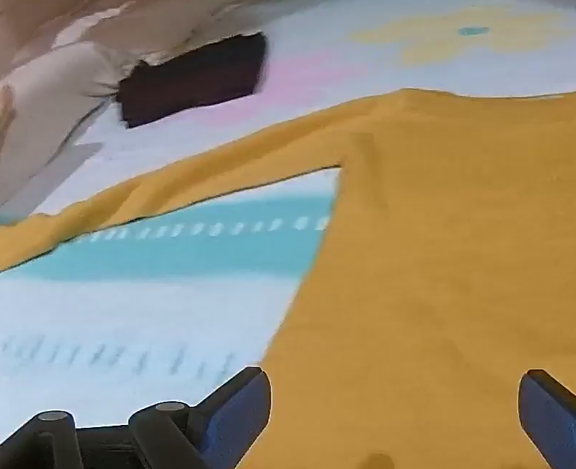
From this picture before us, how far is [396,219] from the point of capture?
362 mm

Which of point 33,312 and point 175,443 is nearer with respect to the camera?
point 175,443

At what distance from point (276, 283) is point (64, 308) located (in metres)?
0.168

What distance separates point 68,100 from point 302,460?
0.649m

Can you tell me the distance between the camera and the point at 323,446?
0.768 feet

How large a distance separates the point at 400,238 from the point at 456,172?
91 millimetres

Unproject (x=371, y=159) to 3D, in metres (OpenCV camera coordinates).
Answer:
(0.068, -0.062, 0.432)

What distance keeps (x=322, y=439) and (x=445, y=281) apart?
0.121 meters

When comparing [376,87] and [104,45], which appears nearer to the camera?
[376,87]

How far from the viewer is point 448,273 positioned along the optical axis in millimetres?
305

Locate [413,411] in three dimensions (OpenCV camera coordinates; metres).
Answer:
(0.058, 0.084, 0.236)

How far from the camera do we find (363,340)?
0.281 meters

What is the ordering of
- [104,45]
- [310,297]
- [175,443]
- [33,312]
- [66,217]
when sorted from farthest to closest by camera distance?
[104,45] → [66,217] → [33,312] → [310,297] → [175,443]

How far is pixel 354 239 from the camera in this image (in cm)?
35.4

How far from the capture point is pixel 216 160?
0.484 meters

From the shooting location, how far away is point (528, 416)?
11.4 cm

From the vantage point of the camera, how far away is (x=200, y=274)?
1.220 ft

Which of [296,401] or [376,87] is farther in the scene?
[376,87]

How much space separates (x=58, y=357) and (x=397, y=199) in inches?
10.42

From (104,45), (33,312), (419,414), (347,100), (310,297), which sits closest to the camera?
(419,414)

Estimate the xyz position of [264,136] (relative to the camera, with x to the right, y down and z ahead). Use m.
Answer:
(-0.024, -0.093, 0.505)

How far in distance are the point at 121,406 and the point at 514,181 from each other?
30.9cm

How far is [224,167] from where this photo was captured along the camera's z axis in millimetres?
482
